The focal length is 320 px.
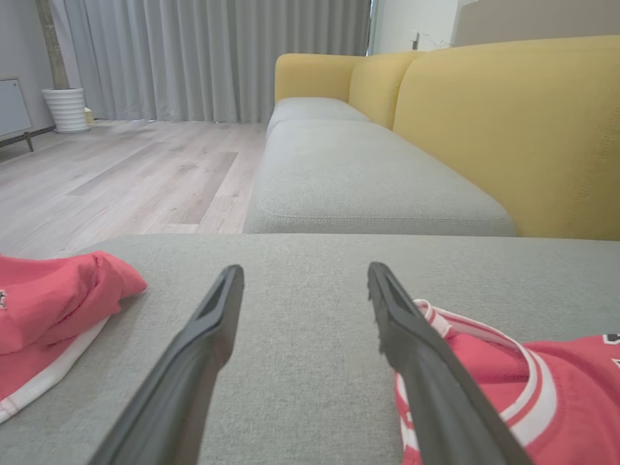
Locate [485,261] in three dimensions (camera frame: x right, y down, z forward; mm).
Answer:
(220, 36, 395)

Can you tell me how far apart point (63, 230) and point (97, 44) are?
118.85 inches

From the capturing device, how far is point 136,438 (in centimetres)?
5.0

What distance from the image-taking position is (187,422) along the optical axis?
0.192 ft

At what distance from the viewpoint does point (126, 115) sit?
3.510m

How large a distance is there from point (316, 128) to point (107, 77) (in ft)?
10.726

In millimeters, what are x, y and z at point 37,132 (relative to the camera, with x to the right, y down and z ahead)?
(-2377, -880, 2654)

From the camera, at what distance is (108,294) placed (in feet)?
0.847

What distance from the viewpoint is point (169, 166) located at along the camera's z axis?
79.08 inches

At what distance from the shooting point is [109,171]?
1.863 metres

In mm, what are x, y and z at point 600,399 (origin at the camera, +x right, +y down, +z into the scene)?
(165, 95, 170)

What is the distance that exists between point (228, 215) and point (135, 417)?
4.522 ft

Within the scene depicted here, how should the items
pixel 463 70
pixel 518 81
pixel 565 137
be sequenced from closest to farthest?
1. pixel 565 137
2. pixel 518 81
3. pixel 463 70

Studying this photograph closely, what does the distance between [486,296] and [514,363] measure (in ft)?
0.398

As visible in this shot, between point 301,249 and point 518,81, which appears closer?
point 301,249

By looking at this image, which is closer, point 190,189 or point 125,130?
point 190,189

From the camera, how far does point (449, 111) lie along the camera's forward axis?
1.038 m

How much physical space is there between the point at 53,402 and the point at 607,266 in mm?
601

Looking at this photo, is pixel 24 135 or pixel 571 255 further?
pixel 24 135

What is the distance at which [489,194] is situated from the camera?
80.7 cm

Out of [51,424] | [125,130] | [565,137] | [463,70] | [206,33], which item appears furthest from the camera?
[206,33]

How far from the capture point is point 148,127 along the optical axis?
10.267 feet

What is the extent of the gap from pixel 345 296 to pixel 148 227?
3.797 ft
